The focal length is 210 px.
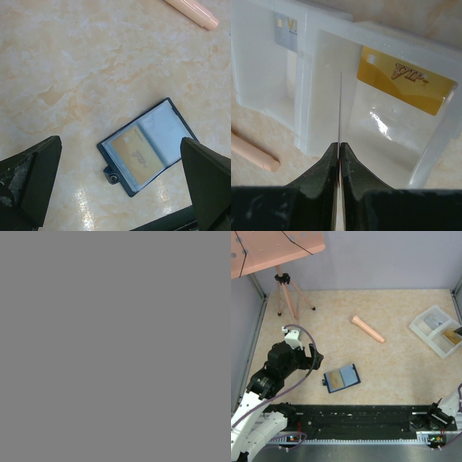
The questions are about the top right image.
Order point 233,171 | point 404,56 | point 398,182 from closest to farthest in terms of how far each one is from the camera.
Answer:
1. point 404,56
2. point 398,182
3. point 233,171

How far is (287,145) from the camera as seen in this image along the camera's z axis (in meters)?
0.401

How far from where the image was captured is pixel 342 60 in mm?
193

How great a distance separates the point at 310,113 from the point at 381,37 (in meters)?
0.102

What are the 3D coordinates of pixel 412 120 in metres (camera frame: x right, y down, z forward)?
(0.070, 0.005, 0.219)

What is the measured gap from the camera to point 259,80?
277 millimetres

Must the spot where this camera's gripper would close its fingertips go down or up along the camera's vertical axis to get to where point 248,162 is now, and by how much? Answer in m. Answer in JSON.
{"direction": "down", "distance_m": 0.106}

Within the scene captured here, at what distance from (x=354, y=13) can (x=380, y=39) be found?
10.7cm

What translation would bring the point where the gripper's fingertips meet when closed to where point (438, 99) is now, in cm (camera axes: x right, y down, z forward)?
(8.3, -3.5, 2.9)

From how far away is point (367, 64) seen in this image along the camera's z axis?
20.4 centimetres

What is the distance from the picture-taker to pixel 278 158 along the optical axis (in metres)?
0.448

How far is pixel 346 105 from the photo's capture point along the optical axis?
0.247 metres

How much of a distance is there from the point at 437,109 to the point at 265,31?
0.213 m

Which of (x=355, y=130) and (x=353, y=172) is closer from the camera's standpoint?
(x=353, y=172)

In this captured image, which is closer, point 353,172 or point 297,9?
point 353,172

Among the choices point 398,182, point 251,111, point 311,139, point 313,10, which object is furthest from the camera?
point 251,111

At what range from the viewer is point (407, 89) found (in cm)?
19.1

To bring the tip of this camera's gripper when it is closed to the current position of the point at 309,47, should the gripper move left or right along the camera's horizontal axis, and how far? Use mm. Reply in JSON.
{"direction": "left", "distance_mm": 24}

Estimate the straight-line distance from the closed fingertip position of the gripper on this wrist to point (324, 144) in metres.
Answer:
0.103

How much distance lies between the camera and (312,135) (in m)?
0.219

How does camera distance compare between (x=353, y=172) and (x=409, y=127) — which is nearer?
(x=353, y=172)

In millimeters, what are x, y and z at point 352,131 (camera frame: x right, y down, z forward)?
(8, 21, 280)

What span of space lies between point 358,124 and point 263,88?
0.463ft

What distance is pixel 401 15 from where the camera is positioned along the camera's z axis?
0.613 feet

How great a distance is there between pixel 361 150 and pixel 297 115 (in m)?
0.113

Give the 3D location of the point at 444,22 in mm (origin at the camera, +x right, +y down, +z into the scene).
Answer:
(80, -75, 169)

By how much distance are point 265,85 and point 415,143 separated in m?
0.211
